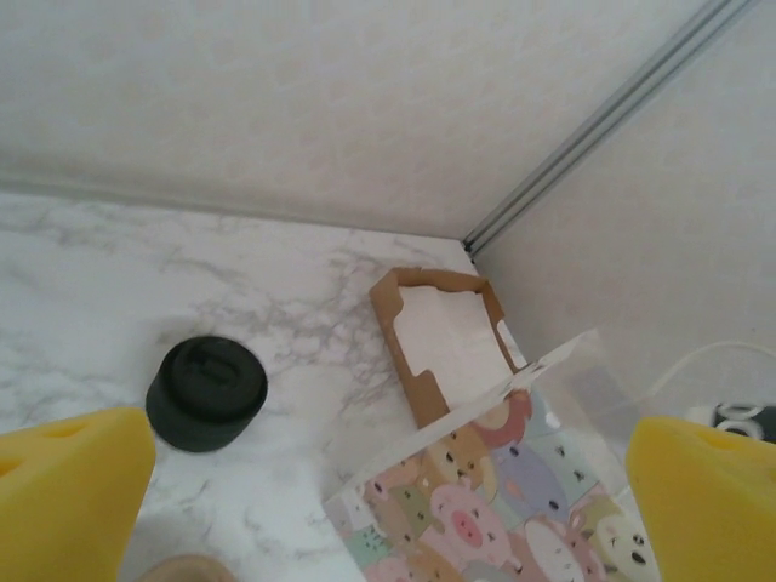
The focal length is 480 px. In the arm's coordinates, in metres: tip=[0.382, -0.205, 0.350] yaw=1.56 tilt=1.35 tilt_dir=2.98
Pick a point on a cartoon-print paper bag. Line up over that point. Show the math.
Cartoon-print paper bag: at (491, 496)
Going straight down, the gripper lands: below the picture
Error right in the picture ≈ 0.175 m
Error up in the picture ≈ 0.075 m
Picture right, in the arm's axes = (cos(yaw), sin(yaw)) = (cos(1.56), sin(1.56)) = (0.011, 1.000)
Picture up, in the arm's axes = (-sin(yaw), cos(yaw)) = (-1.000, 0.011)
Move = error right · picture right + error up · picture up = 0.175 · (0.011, 1.000) + 0.075 · (-1.000, 0.011) = (-0.073, 0.176) m
Target = tip + move = (0.382, -0.205) + (-0.073, 0.176) = (0.309, -0.029) m
Length of the move = √((-0.073)² + 0.176²) = 0.191 m
Lined up before moving (within 0.02 m)? 0.191 ≥ 0.02, so no
